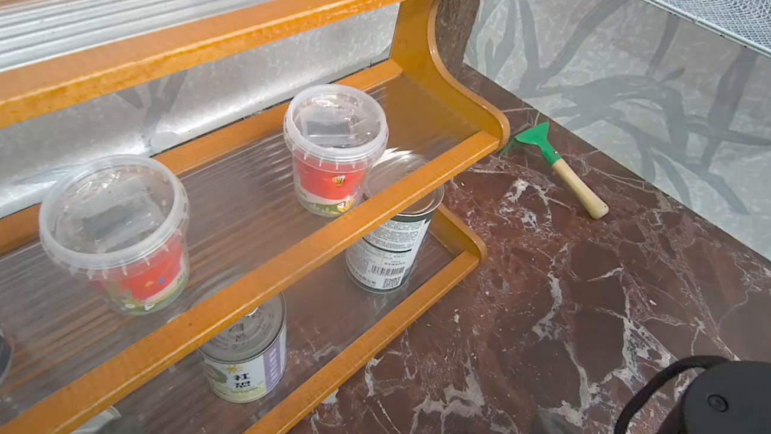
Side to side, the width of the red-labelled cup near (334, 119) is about 6.0cm.
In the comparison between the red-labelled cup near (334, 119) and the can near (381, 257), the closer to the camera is the red-labelled cup.
